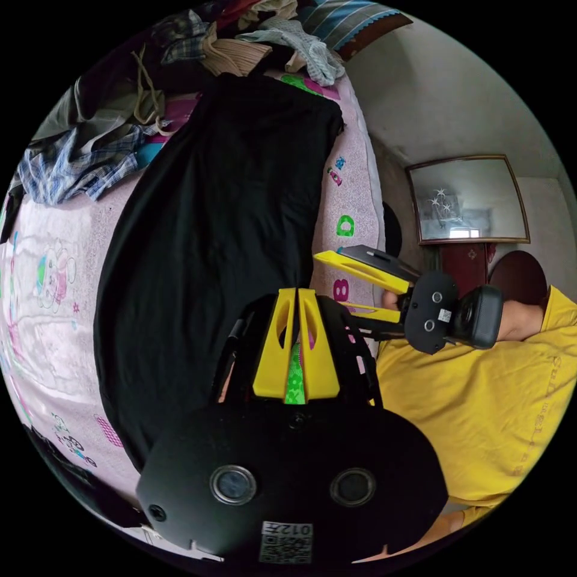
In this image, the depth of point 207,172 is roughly 22 centimeters.
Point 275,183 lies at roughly 27 centimeters from the camera.
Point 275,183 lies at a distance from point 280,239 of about 11 centimeters.
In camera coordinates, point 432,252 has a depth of 216 centimeters.
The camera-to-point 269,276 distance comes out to 27 centimeters.
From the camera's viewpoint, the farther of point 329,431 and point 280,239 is point 280,239.
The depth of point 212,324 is 25 centimeters.
